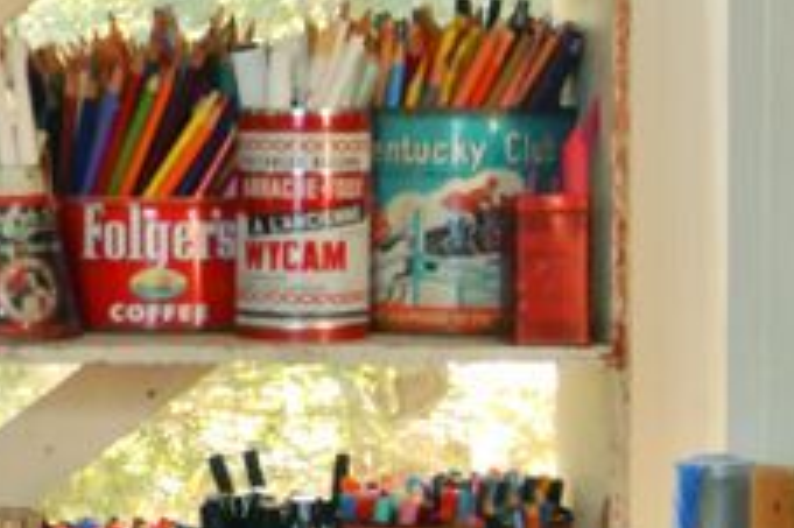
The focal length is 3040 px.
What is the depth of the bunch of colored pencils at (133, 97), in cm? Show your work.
Opposite edges: (37, 108), (235, 108)
Physical size ≈ 13.0 cm
Apparent size = 235 - 37 = 198 px
Depth = focal length * physical size / apparent size = 3040 * 13.0 / 198 = 199.6 cm
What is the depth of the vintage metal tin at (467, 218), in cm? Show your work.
Opposite edges: (470, 112), (470, 336)
Physical size ≈ 14.6 cm
Apparent size = 336 - 112 = 224 px
Depth = focal length * physical size / apparent size = 3040 * 14.6 / 224 = 198.1 cm
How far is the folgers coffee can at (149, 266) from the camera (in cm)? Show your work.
Opposite edges: (69, 264), (235, 264)
Physical size ≈ 10.8 cm
Apparent size = 235 - 69 = 166 px
Depth = focal length * physical size / apparent size = 3040 * 10.8 / 166 = 197.8 cm
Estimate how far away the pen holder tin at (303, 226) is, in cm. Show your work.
Opposite edges: (305, 111), (302, 340)
Physical size ≈ 14.6 cm
Apparent size = sqrt((305 - 302)^2 + (340 - 111)^2) = 229 px
Depth = focal length * physical size / apparent size = 3040 * 14.6 / 229 = 193.8 cm
